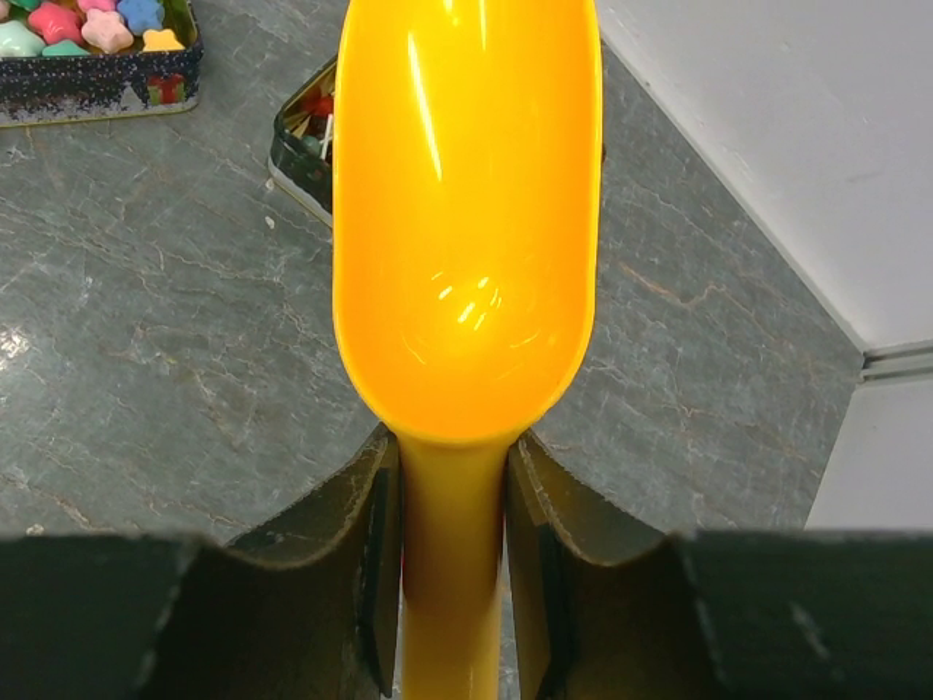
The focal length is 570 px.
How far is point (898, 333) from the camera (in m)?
0.595
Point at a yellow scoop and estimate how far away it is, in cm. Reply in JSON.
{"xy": [468, 131], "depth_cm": 12.0}
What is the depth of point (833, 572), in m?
0.032
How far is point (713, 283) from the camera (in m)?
0.515
